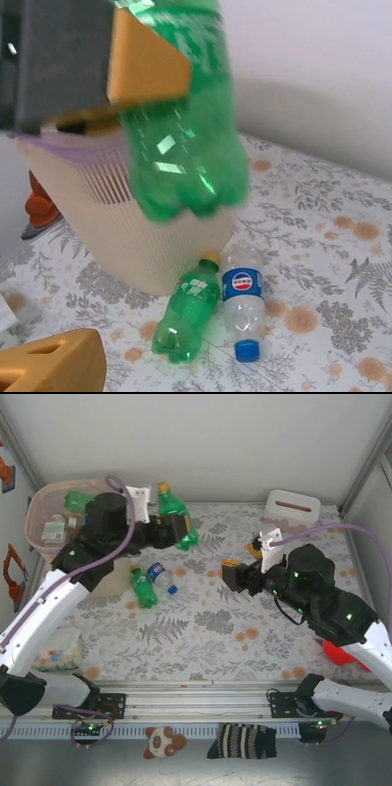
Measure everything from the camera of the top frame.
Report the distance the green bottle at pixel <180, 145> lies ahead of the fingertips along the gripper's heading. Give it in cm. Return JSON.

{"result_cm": 11.3}

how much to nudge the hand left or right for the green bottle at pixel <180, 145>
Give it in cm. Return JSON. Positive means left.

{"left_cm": 3.4}

